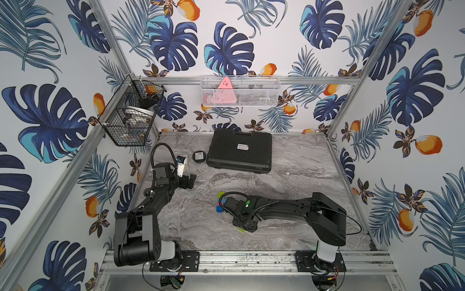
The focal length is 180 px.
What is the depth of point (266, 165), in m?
0.991
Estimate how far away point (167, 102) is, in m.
1.089
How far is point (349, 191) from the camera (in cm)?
100.4
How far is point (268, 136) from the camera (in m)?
1.133
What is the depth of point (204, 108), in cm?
113.8
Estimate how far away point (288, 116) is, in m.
1.174
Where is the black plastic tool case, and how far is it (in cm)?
(229, 149), 106.4 cm
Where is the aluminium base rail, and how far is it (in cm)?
(211, 263), 76.9 cm
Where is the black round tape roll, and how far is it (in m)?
(199, 157), 1.089 m
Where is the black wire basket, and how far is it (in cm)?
(129, 121), 84.4 cm
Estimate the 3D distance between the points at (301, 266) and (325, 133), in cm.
88.4
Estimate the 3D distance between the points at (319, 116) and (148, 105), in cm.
103.0
